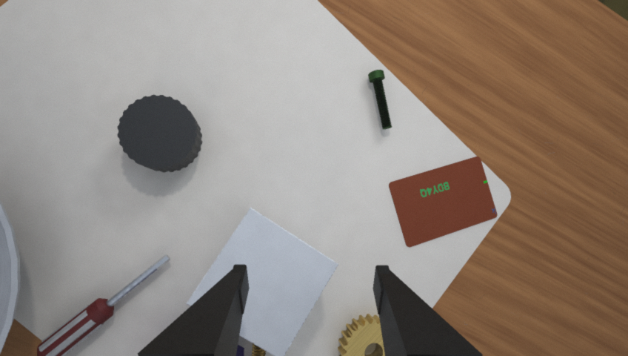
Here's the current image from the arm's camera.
Which of the cap at (160, 133) and the bolt at (381, 97) is at the front, depth-wise? Use a full sentence. -> Between the bolt at (381, 97) and the cap at (160, 133), the nearer to the camera turns out to be the cap.
How far does the camera sit from the gear at (361, 337), in mm? Use a full sentence. -> Relative to the camera, the gear at (361, 337) sits at a depth of 246 mm.
Work out which of the block at (272, 280) and the spot at (171, 143) is closer to the camera. Use a full sentence. -> Comparing how far the block at (272, 280) and the spot at (171, 143) are from the camera, the nearer is the block at (272, 280).
Give me the range from the camera to the card at (442, 201). (in mm) Use a full sentence. -> The distance between the camera and the card at (442, 201) comes out to 281 mm.
Determine the distance from the card at (442, 201) to the spot at (394, 4). (in mm) Reply in plain English. -> Straight-line distance, the card at (442, 201) to the spot at (394, 4): 170 mm.
whats closer to the camera the spot at (586, 261) or the spot at (328, 229)
Use a full sentence. -> When the spot at (586, 261) and the spot at (328, 229) are compared by distance to the camera, the closer is the spot at (328, 229).
